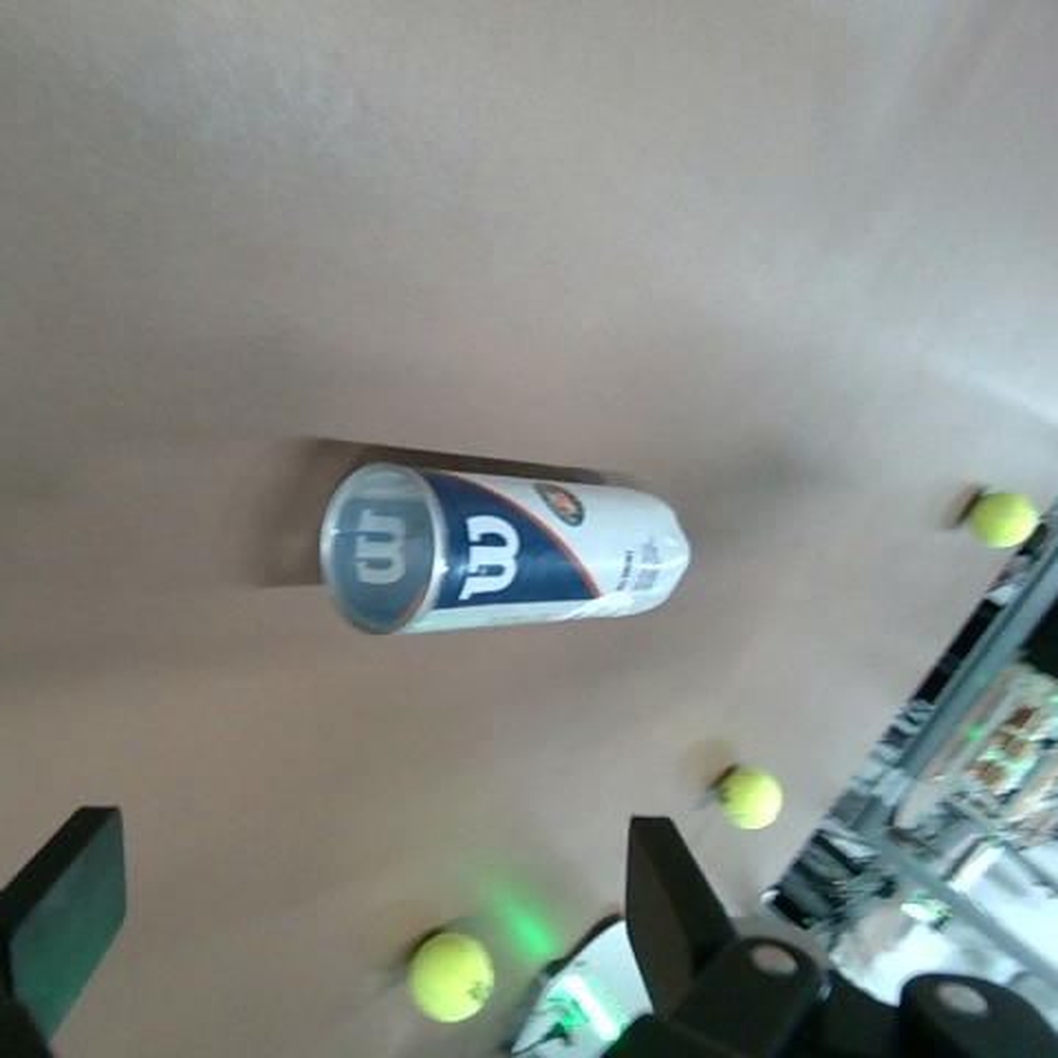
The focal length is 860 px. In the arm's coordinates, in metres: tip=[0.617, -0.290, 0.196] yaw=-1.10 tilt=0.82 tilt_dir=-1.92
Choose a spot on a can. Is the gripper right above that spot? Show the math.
Can: at (501, 549)
Going straight down, the gripper lands at: (53, 438)
Error right in the image ≈ 0.149 m
Error up in the image ≈ -0.079 m
Image right, in the arm's axes = (cos(yaw), sin(yaw)) = (cos(-1.10), sin(-1.10)) = (0.454, -0.891)
Image up, in the arm's axes = (-sin(yaw), cos(yaw)) = (0.891, 0.454)
Move = error right × image right + error up × image up = 0.149 × (0.454, -0.891) + (-0.079) × (0.891, 0.454) = (-0.003, -0.169) m
Target = tip + move = (0.617, -0.290) + (-0.003, -0.169) = (0.614, -0.459) m
Length of the move = √((-0.003)² + (-0.169)²) = 0.169 m
Lined up (within 0.02 m)? 0.169 ≥ 0.02, so no
